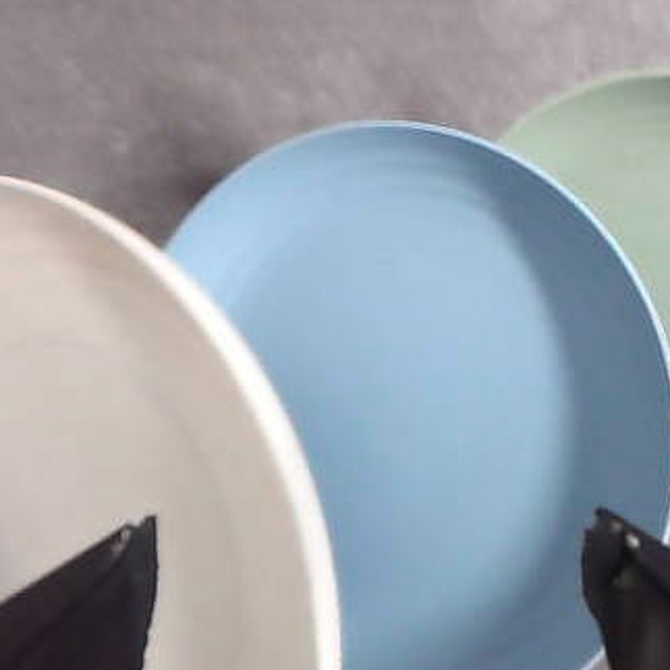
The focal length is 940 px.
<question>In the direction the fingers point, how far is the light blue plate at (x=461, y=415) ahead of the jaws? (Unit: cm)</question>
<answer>About 19.1 centimetres.</answer>
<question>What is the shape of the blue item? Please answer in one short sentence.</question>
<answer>The blue item is round.</answer>
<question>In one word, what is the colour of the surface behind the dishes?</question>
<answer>Grey</answer>
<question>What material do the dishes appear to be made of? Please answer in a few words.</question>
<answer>Apparently smooth, matte plastic</answer>
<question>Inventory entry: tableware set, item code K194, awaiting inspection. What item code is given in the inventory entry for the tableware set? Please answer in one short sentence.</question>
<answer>The item code is K194.</answer>
